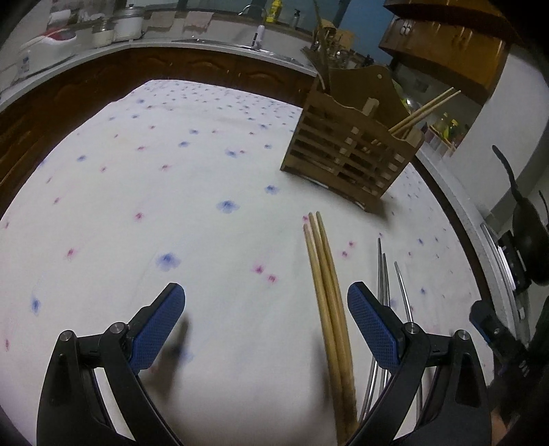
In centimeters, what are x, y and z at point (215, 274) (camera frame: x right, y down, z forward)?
(-3.7, 3.8, 15.7)

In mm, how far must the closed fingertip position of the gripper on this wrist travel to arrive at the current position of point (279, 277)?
45

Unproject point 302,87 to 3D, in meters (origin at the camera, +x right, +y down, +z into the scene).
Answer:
(0.217, -0.787, 1.013)

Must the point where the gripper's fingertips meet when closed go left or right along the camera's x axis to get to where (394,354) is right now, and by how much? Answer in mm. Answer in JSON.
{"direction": "right", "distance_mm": 49}

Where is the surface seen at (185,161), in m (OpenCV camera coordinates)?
(-0.091, -0.075, 0.227)

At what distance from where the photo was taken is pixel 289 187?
251 millimetres

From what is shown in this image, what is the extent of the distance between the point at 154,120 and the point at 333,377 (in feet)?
1.25

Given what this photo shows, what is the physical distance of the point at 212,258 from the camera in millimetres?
165

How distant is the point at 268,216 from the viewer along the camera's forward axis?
0.695 ft

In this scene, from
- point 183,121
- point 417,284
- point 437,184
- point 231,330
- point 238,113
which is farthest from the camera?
point 437,184

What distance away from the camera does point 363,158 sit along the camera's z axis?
22.7cm

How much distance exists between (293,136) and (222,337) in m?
0.22

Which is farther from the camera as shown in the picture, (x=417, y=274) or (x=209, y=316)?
(x=417, y=274)

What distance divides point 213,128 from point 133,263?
0.765 feet

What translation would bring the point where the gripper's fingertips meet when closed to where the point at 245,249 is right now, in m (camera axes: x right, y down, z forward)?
(-0.016, -0.014, 0.049)

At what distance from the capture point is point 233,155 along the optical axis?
0.26 meters

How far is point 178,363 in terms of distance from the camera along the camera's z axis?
4.25 inches

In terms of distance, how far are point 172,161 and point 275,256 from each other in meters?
0.16

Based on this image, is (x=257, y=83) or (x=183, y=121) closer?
(x=183, y=121)

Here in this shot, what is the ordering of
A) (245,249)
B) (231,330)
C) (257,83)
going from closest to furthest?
(231,330)
(245,249)
(257,83)

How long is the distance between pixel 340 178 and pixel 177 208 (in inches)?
7.82

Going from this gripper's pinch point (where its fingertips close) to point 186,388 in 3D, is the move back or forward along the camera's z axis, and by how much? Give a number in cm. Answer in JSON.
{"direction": "back", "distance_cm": 3.2}

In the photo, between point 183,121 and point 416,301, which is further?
point 183,121

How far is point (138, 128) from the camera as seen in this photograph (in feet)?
0.80

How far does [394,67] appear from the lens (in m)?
1.24

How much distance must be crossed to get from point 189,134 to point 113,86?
46.14 inches

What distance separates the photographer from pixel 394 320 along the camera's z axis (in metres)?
0.07
